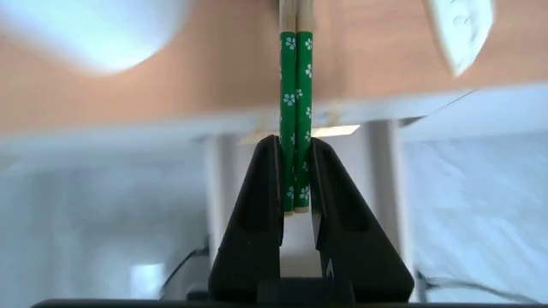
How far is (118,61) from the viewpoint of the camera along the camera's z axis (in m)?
0.258

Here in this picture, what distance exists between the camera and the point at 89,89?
0.870ft

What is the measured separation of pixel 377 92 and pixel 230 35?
13.7 centimetres

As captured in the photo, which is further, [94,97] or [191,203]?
[191,203]

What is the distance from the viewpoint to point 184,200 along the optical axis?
1026 mm

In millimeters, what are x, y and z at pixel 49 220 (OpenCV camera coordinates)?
(-857, 258, 1066)

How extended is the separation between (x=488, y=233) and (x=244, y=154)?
0.854 metres

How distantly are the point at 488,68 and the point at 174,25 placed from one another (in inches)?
10.52

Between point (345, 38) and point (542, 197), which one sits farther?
point (542, 197)

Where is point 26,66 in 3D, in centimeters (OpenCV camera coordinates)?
(-25.3, -8.9, 28.6)

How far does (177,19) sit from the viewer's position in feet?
0.852

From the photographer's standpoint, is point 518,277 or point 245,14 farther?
point 518,277

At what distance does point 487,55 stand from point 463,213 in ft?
2.892

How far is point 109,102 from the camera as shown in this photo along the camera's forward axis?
0.264 meters

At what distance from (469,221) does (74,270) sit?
1.502 m

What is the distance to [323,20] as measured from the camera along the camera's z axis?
23.7cm

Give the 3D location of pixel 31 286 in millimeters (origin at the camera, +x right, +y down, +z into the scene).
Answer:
(-878, 485, 1013)

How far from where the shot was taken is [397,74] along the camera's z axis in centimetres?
22.3

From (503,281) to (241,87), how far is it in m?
1.137

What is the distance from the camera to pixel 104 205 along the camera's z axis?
1.083 metres

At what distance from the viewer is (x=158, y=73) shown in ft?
0.847
